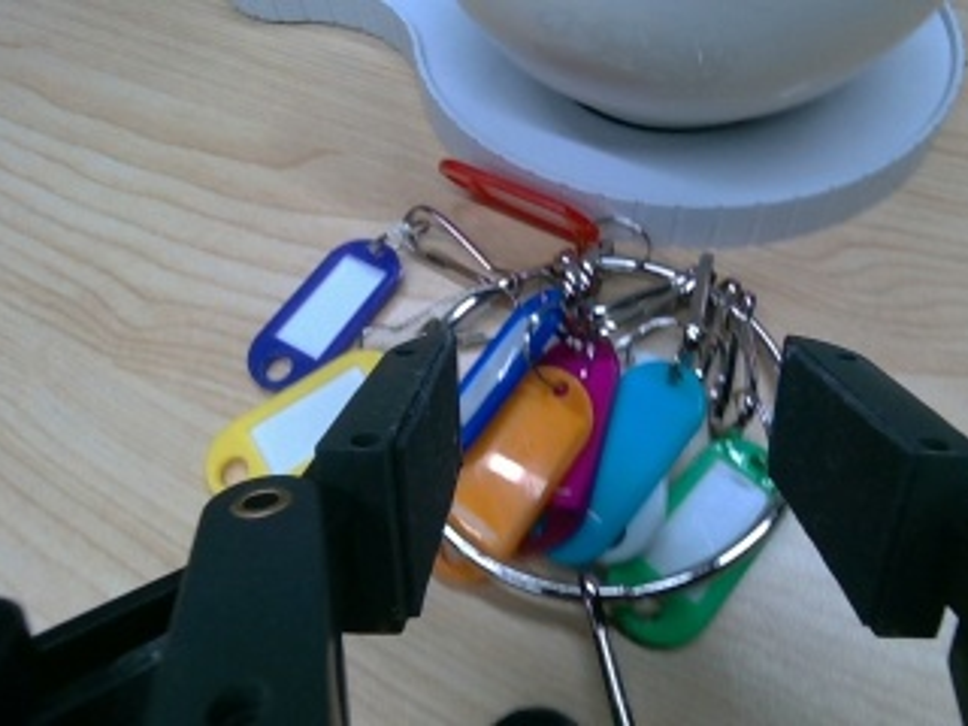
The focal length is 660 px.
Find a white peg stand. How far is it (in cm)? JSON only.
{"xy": [751, 183], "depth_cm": 16.9}
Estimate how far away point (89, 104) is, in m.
0.213
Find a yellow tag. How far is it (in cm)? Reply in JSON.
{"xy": [264, 446], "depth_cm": 14.3}
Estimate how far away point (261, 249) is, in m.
0.179
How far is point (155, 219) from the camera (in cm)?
18.6
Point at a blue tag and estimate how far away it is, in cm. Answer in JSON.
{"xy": [322, 319], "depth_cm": 16.2}
